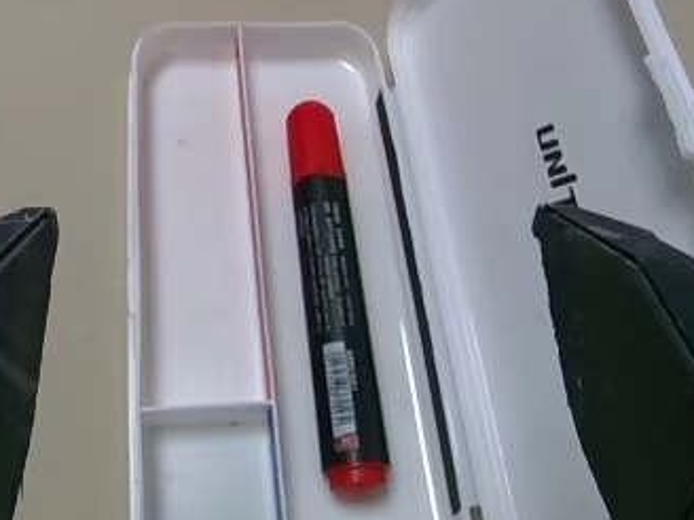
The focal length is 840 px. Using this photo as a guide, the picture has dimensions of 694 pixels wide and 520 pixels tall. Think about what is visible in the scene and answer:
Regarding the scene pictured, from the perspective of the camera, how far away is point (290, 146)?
27.0 centimetres

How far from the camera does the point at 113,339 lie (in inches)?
9.39

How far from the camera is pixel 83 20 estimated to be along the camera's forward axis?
0.29 metres

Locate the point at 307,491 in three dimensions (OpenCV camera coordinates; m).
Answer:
(-0.011, 0.062, 0.229)

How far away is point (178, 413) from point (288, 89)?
0.12 metres

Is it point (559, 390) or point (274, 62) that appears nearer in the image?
point (559, 390)

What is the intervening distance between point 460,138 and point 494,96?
18 millimetres

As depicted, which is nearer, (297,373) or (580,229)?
(580,229)

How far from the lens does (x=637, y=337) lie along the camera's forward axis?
0.331 feet

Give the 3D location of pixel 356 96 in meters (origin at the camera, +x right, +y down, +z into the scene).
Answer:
(0.003, -0.057, 0.290)

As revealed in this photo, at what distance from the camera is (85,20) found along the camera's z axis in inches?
11.25

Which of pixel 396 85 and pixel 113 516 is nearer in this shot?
pixel 113 516

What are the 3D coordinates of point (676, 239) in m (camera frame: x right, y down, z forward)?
(0.072, -0.005, 0.195)

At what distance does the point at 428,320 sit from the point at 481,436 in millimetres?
37

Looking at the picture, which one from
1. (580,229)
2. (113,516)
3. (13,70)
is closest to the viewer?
(580,229)

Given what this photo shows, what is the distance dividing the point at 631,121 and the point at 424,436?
10.0 centimetres

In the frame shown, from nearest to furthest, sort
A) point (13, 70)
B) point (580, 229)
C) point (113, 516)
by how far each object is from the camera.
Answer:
1. point (580, 229)
2. point (113, 516)
3. point (13, 70)

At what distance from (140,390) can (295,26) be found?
0.14 m

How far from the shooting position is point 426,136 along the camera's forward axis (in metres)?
0.28

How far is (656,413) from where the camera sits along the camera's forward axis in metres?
0.10

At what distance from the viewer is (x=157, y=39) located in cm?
27.9

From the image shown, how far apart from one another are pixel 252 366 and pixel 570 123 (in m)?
0.11

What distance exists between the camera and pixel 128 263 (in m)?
0.25
